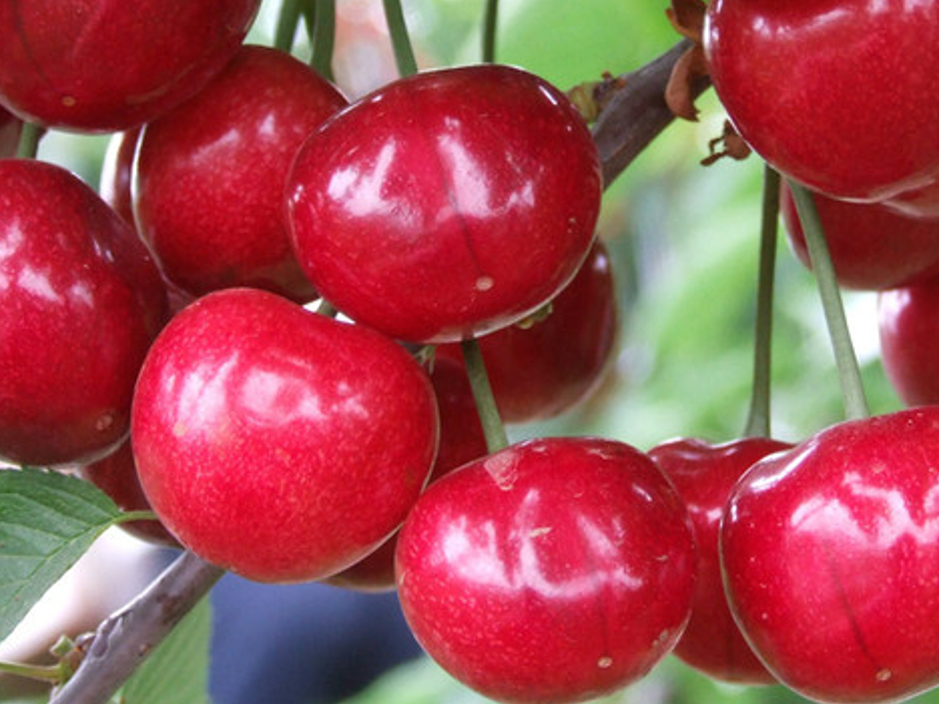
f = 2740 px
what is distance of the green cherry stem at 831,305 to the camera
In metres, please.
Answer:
0.213
